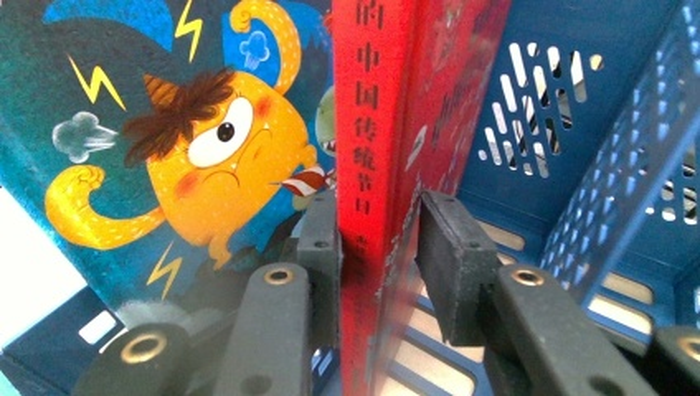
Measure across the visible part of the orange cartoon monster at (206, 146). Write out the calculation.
Real size ≈ 8.8 cm
Edge pixels: (119, 246), (263, 83)
Size in pixels = √((263 − 119)² + (246 − 83)²) = 217 px
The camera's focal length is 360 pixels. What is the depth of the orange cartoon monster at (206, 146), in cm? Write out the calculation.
Depth = focal length × real size / size in pixels = 360 × 8.8 / 217 = 14.6 cm
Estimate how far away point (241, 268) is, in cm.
18.9
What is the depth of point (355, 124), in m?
0.067
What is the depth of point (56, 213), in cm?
11.7
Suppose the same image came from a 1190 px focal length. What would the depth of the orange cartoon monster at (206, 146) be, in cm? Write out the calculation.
Depth = focal length × real size / size in pixels = 1190 × 8.8 / 217 = 48.3 cm
